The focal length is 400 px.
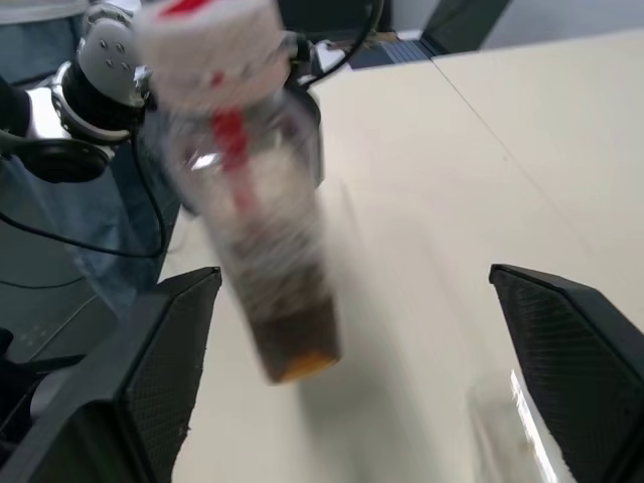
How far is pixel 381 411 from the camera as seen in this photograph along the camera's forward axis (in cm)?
25.3

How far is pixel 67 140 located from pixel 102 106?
0.045m

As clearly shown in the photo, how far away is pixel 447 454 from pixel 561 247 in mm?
200

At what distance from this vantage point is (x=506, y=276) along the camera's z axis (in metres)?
0.096

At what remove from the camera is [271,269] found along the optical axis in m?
0.148

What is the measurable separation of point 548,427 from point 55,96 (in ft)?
1.137

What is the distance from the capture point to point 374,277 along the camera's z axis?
12.84 inches

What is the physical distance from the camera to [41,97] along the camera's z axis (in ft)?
0.959

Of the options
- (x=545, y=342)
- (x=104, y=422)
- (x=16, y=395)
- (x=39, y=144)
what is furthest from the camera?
(x=16, y=395)

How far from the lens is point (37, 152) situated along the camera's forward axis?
294mm

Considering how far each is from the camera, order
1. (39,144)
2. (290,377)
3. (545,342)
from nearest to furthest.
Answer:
(545,342) < (290,377) < (39,144)

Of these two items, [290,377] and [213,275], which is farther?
[290,377]

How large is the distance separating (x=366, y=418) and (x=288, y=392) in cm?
5.4

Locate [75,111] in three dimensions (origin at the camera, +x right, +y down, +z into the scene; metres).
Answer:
(-0.173, -0.098, 0.285)

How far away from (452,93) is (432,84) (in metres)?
0.037

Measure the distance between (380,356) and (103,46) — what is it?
0.894 ft

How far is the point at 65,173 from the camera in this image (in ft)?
1.023

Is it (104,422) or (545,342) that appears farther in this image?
(545,342)

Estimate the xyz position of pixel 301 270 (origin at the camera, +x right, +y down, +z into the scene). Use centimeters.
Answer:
(-0.5, 1.0, 15.3)

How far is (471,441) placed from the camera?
0.233 metres

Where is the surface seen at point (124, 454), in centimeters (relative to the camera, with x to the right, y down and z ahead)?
(-2.9, 3.3, 6.1)

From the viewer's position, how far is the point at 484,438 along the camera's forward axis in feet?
0.760

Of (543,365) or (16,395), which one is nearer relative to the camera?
(543,365)
